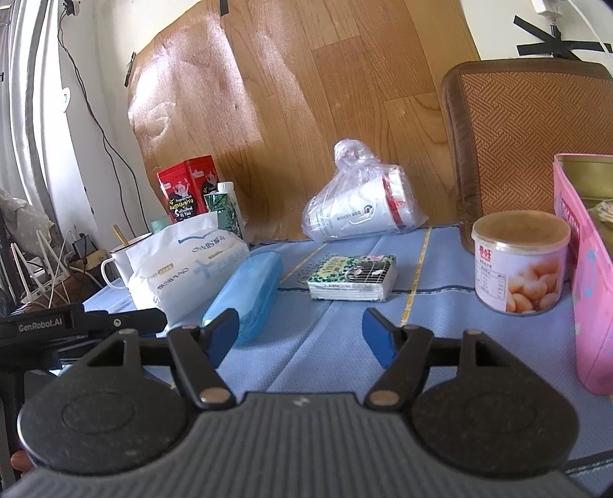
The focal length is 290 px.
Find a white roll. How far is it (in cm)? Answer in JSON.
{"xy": [360, 207], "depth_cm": 37.9}
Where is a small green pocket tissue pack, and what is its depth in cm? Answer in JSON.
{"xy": [352, 277], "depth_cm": 24.9}
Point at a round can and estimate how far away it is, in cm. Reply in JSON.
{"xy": [520, 260], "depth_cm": 14.6}
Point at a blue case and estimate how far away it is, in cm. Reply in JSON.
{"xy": [245, 294], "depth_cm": 25.2}
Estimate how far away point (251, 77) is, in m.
0.463
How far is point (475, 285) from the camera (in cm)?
20.1
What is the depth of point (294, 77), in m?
0.435
